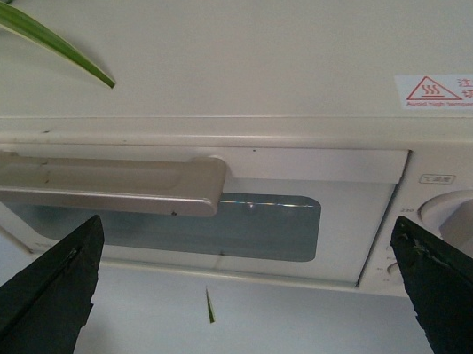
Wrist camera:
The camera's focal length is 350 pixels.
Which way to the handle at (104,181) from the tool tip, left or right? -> left
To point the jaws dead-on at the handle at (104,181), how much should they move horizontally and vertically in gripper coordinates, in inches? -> left 2.3 inches; down 1.1 inches
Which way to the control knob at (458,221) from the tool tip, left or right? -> right
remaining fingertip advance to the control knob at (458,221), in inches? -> about 1.9 inches
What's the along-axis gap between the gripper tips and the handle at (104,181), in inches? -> about 2.3 inches
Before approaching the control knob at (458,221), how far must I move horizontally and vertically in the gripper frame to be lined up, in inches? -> right 4.2 inches; down 1.6 inches
